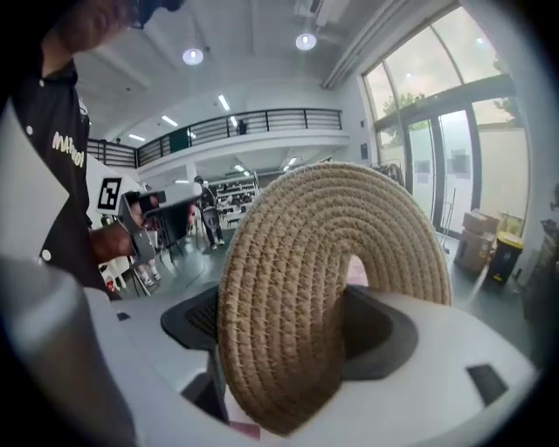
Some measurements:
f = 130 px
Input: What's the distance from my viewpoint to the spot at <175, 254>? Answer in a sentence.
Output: Relative to the camera, the spot at <175, 254> sits at a depth of 2.77 meters.
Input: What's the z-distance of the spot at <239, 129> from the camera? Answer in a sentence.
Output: The depth of the spot at <239, 129> is 3.72 meters.
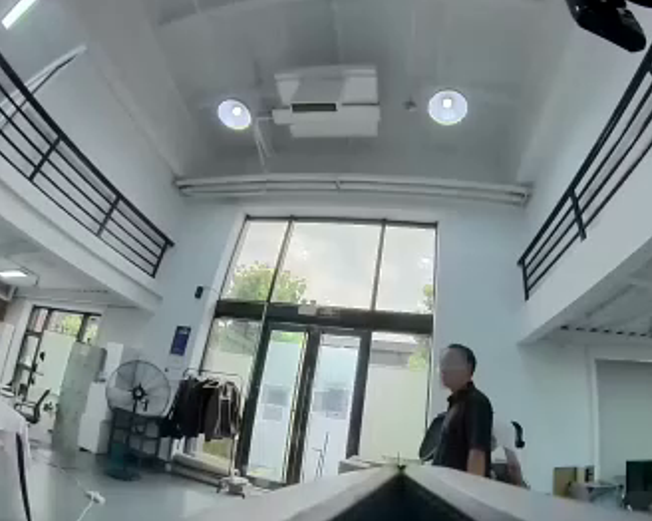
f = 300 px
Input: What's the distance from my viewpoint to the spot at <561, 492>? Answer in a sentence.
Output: Relative to the camera, the spot at <561, 492> sits at a depth of 2.21 meters.
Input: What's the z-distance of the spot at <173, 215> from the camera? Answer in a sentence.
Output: The depth of the spot at <173, 215> is 5.72 meters.
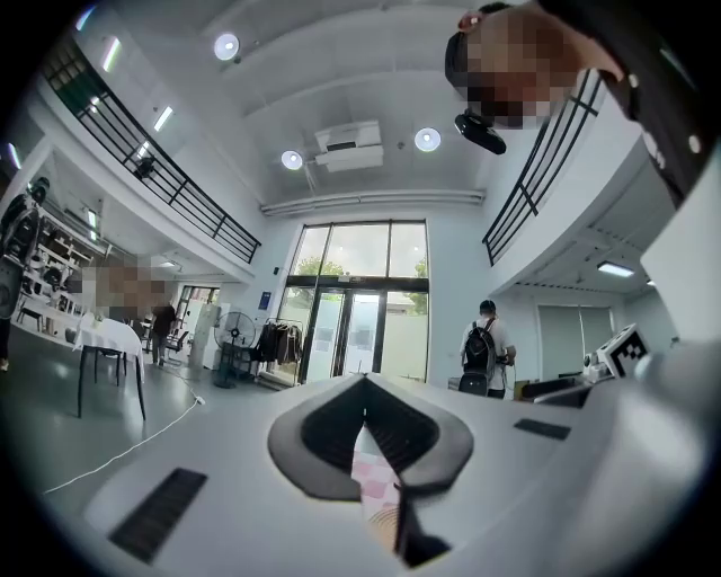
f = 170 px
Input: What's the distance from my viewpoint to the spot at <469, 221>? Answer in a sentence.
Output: Relative to the camera, the spot at <469, 221> sits at a depth of 3.56 meters.
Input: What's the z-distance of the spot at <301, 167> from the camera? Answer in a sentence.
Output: The depth of the spot at <301, 167> is 4.13 meters.
